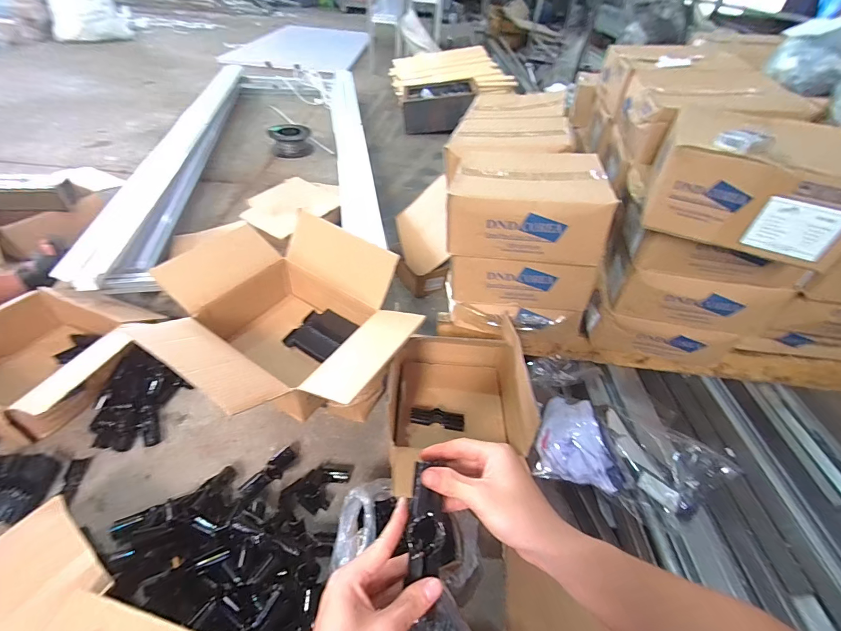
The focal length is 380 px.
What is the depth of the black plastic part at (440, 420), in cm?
91.9
